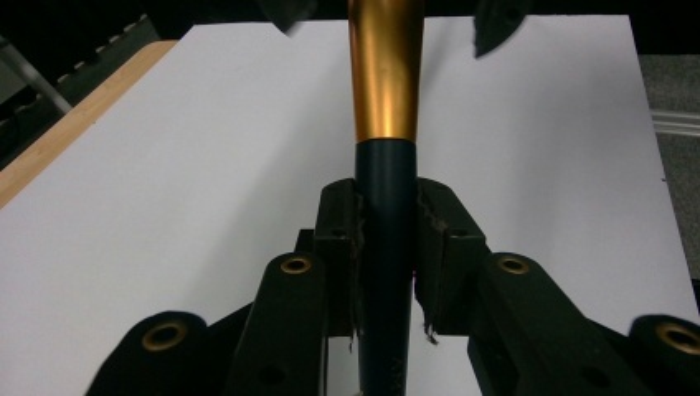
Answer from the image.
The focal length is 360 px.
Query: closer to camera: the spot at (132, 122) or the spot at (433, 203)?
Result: spot at (433, 203)
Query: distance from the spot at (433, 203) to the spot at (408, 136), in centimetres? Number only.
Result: 1.7
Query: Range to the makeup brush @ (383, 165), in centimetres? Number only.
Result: 8.5
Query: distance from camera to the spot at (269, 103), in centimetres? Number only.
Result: 33.9
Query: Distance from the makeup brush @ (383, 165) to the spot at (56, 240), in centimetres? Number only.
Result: 30.8
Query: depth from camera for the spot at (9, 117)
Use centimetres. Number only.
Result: 164.7
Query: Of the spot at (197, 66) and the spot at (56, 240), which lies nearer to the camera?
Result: spot at (56, 240)
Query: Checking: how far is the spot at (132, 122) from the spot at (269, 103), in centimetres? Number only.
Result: 14.8
